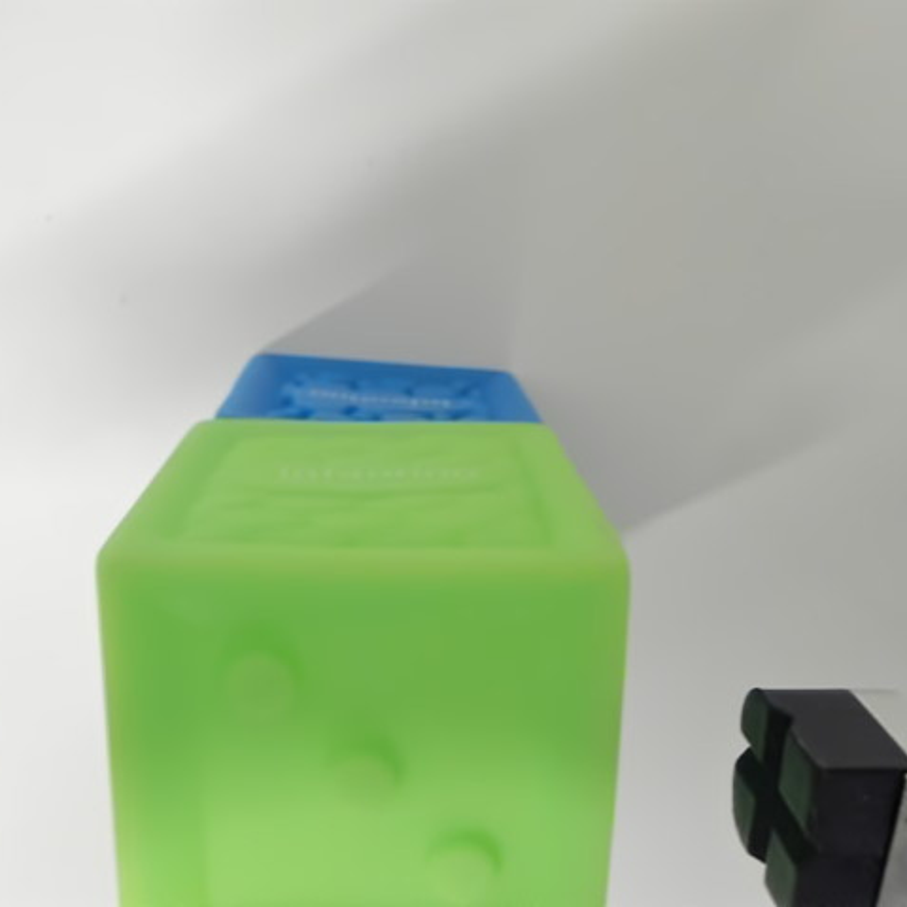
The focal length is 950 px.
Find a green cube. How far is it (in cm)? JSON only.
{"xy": [361, 622], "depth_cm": 9.6}
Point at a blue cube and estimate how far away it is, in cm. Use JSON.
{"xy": [278, 386], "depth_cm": 16.8}
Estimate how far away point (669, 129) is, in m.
0.181
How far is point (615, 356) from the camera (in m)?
0.193
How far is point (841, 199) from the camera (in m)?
0.185
